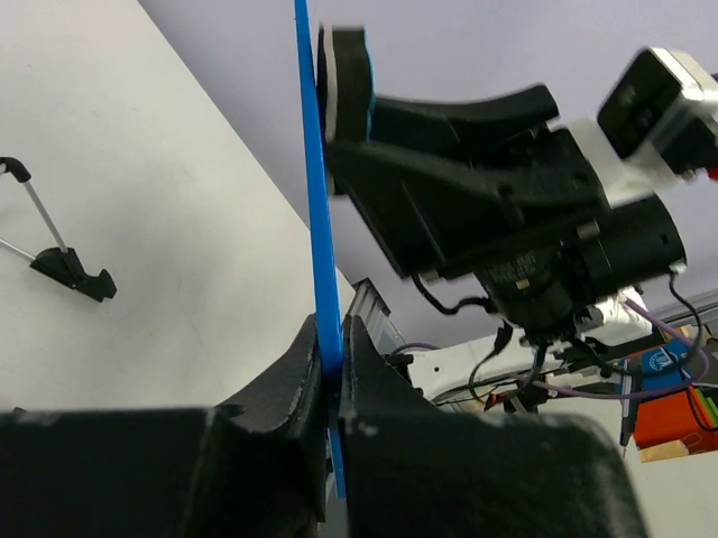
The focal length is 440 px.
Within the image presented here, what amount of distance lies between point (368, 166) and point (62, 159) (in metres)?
0.45

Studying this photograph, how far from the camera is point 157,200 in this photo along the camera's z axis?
56.4cm

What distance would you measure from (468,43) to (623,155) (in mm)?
538

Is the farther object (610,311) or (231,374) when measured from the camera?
(231,374)

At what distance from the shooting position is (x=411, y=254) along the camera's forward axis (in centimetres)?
21.9

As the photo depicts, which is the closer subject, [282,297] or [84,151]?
[84,151]

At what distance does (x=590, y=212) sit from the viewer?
0.19 metres

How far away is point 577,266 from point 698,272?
2.274 feet

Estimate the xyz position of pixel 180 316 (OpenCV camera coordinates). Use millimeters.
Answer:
(-208, 50, 519)

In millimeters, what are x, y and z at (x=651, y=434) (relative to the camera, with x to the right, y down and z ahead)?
(1545, 842, 2285)

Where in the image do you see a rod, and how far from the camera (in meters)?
(325, 247), 0.122 meters

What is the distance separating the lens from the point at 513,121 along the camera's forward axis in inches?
8.76

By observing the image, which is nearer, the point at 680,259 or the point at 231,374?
the point at 680,259

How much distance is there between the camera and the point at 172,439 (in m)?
0.03

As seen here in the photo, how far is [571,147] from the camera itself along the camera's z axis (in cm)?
21.6

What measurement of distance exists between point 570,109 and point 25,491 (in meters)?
0.78

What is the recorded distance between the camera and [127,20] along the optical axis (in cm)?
66.0

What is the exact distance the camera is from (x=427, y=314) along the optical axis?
3.028 ft
